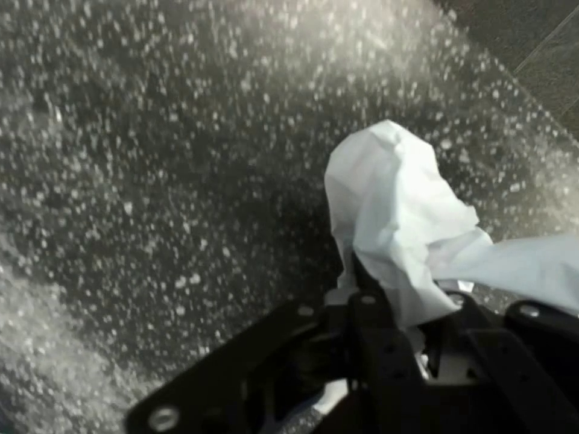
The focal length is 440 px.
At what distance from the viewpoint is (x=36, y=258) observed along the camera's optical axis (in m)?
0.198

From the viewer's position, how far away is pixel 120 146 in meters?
0.180

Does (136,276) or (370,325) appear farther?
(136,276)

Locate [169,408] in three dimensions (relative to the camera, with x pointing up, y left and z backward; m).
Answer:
(-0.037, 0.023, -0.086)

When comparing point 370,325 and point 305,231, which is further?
point 305,231

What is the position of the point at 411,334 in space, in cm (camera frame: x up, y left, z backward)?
(-3.7, -3.8, -13.6)

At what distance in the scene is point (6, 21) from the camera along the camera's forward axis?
0.562 feet

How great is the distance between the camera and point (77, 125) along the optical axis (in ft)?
0.589

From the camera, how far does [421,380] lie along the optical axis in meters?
0.087

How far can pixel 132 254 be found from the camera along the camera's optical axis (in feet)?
0.630

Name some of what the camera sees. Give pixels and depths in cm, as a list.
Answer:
- wad (395, 205): 13.4 cm

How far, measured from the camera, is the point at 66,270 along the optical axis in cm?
19.8

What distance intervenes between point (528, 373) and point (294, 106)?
4.63 inches

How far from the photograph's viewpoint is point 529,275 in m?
0.133

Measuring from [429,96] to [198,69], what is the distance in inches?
3.40

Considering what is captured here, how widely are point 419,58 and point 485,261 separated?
0.075 meters

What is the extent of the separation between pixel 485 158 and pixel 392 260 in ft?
0.211
